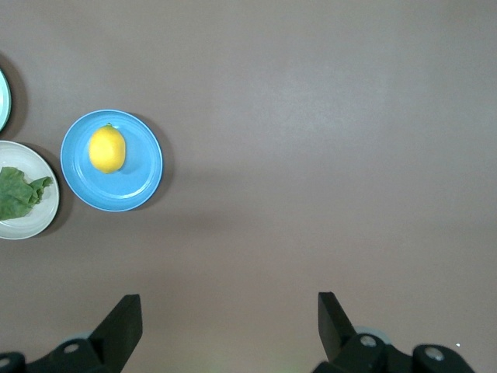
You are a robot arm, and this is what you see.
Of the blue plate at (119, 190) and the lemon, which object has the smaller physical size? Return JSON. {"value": "lemon"}
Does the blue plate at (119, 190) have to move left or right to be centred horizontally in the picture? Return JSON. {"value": "right"}
